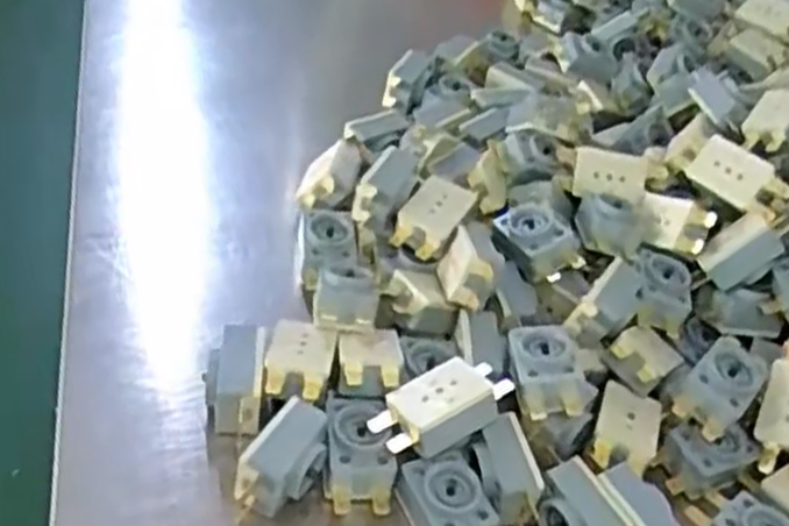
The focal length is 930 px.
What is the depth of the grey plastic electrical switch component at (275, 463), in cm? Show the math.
Edge pixels: (320, 409), (247, 507)
True size ≈ 4.7 cm
Size in pixels = √((320 − 247)² + (507 − 409)²) = 122 px
Depth = focal length × true size ÷ size in pixels = 930 × 4.7 ÷ 122 = 35.8 cm
